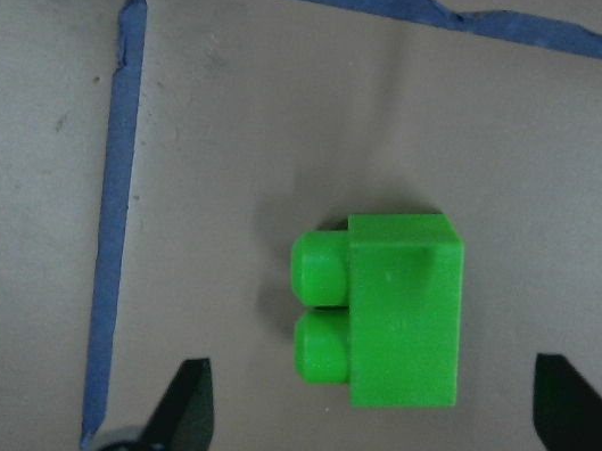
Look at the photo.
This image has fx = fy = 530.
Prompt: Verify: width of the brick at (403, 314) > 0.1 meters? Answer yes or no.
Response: no

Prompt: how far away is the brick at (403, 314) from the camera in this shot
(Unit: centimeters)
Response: 17.8

